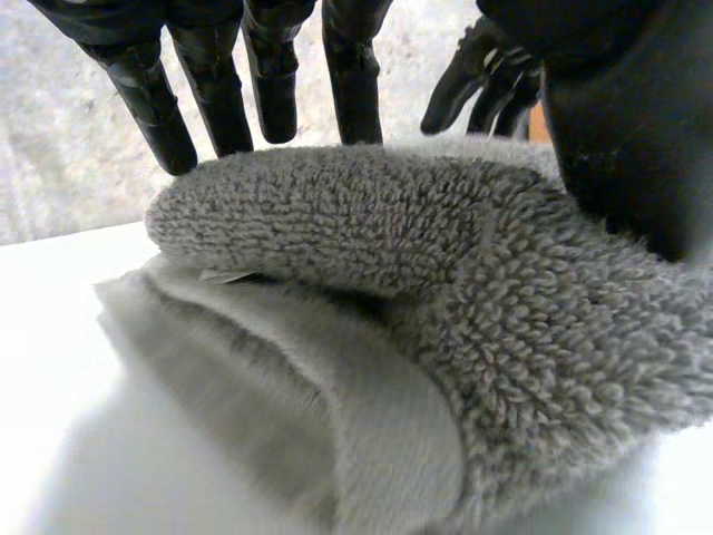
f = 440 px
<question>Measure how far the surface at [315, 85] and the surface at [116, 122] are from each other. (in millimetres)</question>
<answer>336 millimetres.</answer>
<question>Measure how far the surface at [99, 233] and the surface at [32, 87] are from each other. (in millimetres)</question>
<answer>176 millimetres.</answer>
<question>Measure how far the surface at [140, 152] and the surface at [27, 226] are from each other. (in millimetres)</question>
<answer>163 millimetres.</answer>
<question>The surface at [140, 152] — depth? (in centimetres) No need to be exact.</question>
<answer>58 centimetres.</answer>
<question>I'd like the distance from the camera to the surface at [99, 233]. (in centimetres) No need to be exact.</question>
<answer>53 centimetres.</answer>
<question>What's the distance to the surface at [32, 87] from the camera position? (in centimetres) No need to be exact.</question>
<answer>49 centimetres.</answer>
